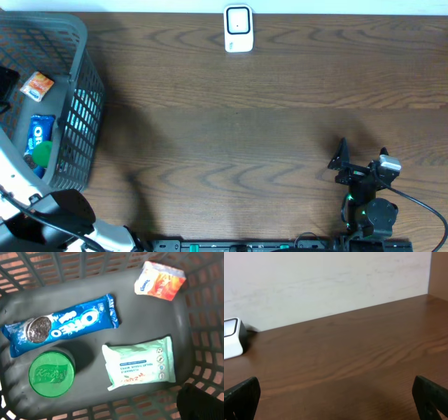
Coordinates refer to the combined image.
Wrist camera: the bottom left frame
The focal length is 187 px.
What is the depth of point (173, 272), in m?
0.32
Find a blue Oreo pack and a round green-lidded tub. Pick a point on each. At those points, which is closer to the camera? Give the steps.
Blue Oreo pack: at (60, 325), depth ≈ 32.3 cm
Round green-lidded tub: at (51, 374), depth ≈ 26.4 cm
Compare the depths: 26.4 < 32.3
Closer: round green-lidded tub
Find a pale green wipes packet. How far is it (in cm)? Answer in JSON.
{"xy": [140, 362], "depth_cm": 33.2}
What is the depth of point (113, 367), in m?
0.33
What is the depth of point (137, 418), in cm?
27.8
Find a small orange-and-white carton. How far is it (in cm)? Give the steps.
Position in the image: (161, 281)
Edge pixels: (139, 277), (181, 287)
Apparent size = √((181 - 139)² + (287 - 277)²) = 43 px
Actual size ≈ 7.6 cm
Depth = focal length · actual size / apparent size = 187 · 7.6 / 43 = 33.1 cm
